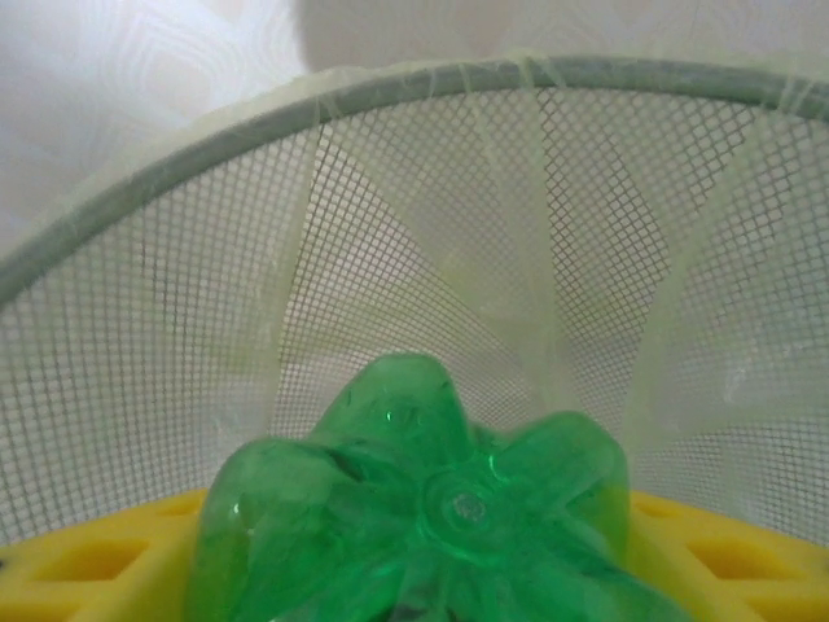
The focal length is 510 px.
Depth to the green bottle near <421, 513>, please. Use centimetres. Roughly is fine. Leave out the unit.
7
